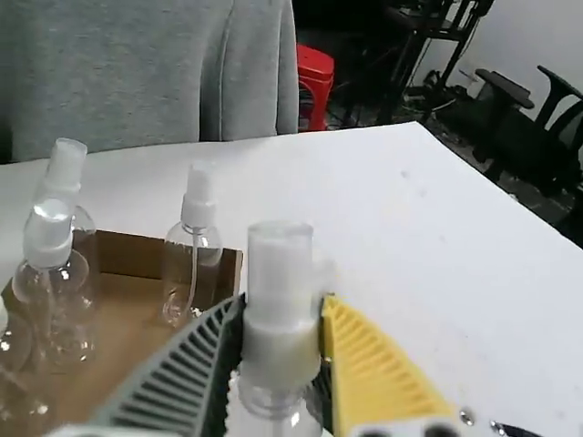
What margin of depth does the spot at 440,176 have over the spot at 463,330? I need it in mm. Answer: 182 millimetres.
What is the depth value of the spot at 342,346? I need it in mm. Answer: 101 millimetres.
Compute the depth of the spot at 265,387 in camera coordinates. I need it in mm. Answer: 120 millimetres.
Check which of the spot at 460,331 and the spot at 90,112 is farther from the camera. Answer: The spot at 90,112.
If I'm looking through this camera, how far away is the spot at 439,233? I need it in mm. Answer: 478 millimetres.
